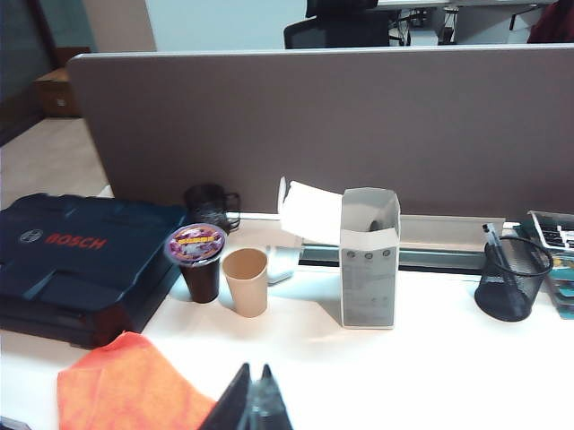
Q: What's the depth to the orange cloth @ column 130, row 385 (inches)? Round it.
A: approximately 22 inches
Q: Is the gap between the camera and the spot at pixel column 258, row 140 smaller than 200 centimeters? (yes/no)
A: yes
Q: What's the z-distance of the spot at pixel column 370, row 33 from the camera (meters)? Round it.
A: approximately 1.29 meters
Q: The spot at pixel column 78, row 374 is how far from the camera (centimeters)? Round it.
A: approximately 58 centimeters
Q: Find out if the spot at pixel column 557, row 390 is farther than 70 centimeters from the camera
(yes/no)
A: no
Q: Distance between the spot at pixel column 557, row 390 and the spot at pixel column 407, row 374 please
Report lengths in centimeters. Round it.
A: approximately 19 centimeters
